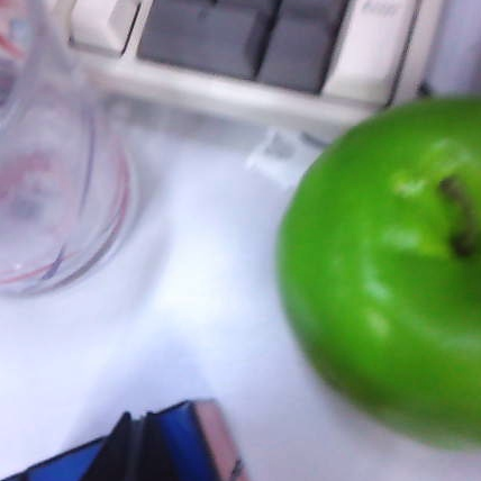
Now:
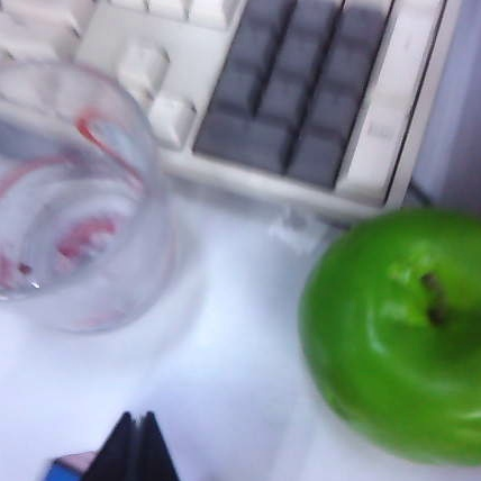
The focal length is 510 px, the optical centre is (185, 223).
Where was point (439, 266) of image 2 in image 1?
[464, 170]
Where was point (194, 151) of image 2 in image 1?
[140, 56]
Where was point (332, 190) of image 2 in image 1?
[318, 94]
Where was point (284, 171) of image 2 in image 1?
[256, 75]
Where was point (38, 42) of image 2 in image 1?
out of view
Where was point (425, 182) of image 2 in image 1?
[444, 87]
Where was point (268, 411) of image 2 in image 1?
[246, 385]
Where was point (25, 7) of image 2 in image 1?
out of view
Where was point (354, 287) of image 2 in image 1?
[343, 208]
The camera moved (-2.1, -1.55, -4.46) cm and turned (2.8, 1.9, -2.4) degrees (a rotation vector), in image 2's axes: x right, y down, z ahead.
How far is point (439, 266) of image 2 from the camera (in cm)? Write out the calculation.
Same point in image 1: (464, 170)
Lens distortion: small
With the camera's turn undone = (464, 170) rotated by (-2.8, -1.9, 2.4) degrees = (443, 207)
Shift in y = 207 - 266 = -59 px
Pixels from centre = 207 - 223 = -16 px
Depth = (focal length * move down - pixels from centre * move ahead) / shift = (510 * (-1.55) - (-16) * (-4.46)) / (-59) = (-790.5 - 71.36) / (-59) = -861.86 / (-59) = 14.6 cm
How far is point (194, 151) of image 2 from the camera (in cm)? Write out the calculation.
Same point in image 1: (140, 56)
Lens distortion: small
With the camera's turn undone = (140, 56) rotated by (-2.8, -1.9, 2.4) degrees = (130, 81)
Shift in y = 81 - 151 = -70 px
Pixels from centre = 81 - 223 = -142 px
Depth = (focal length * move down - pixels from centre * move ahead) / shift = (510 * (-1.55) - (-142) * (-4.46)) / (-70) = (-790.5 - 633.32) / (-70) = -1423.82 / (-70) = 20.3 cm
